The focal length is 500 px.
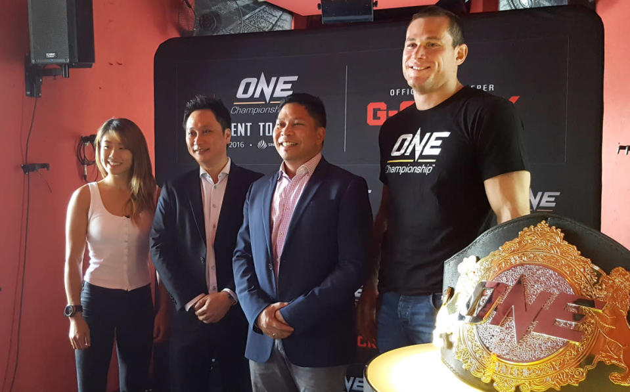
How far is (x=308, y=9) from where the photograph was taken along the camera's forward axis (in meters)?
4.07

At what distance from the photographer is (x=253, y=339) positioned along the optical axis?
5.72ft

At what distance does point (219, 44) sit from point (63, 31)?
864 mm

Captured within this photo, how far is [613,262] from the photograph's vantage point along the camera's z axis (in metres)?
0.69

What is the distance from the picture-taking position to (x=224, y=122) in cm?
219

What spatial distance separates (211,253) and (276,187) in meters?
0.45

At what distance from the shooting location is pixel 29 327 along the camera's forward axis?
9.01ft

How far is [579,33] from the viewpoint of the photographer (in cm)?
244

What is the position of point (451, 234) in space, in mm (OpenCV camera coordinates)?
(433, 123, 1584)

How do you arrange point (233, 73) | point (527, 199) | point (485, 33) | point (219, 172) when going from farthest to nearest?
point (233, 73)
point (485, 33)
point (219, 172)
point (527, 199)

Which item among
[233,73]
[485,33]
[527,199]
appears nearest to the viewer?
[527,199]

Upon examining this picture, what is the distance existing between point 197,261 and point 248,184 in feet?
1.24

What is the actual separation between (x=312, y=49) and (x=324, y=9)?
0.23 metres

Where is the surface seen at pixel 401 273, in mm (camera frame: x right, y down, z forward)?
(280, 252, 1628)

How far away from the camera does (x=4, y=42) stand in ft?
8.49

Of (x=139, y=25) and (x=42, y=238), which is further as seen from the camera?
(x=139, y=25)

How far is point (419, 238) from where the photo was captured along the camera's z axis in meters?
1.61

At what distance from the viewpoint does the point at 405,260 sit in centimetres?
162

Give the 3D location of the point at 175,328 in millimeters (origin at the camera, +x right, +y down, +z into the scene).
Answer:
(-575, 548, 2066)

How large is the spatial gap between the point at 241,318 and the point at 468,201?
1034 mm

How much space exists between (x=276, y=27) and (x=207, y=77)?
1.12 metres

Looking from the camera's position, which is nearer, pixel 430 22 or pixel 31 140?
pixel 430 22
